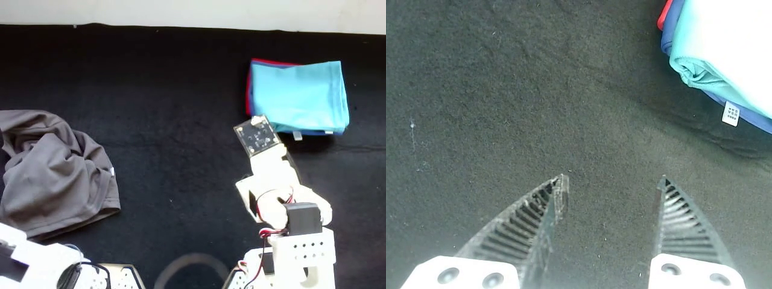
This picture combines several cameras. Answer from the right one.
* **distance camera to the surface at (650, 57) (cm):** 25.3
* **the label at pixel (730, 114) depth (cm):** 23.4
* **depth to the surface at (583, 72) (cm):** 24.1
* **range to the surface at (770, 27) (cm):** 21.9
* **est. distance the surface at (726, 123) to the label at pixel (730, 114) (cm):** 2.8
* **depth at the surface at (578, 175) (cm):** 23.1
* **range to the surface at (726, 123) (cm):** 26.0
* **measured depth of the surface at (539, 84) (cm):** 23.3
